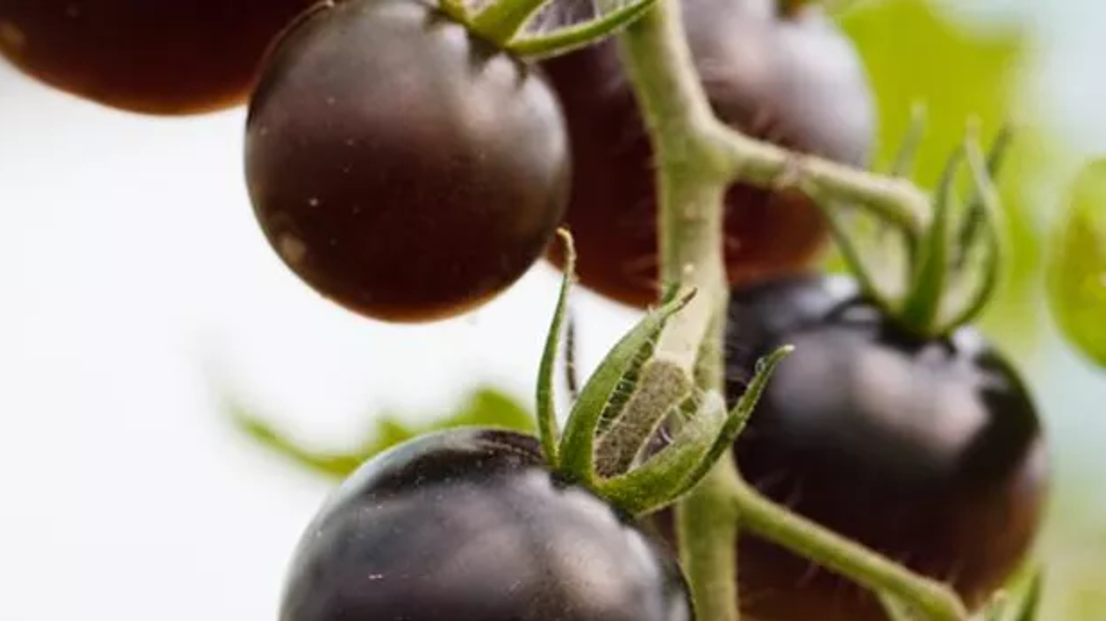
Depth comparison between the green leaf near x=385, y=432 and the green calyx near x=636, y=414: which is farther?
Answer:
That would be the green leaf.
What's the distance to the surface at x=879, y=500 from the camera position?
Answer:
Around 34.4 cm.
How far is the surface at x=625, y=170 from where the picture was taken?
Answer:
The surface at x=625, y=170 sits about 36.6 cm away.
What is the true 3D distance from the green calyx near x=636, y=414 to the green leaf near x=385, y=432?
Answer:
approx 12.0 cm
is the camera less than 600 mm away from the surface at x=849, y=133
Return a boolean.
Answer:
True
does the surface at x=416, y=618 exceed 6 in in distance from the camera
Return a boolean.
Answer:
True
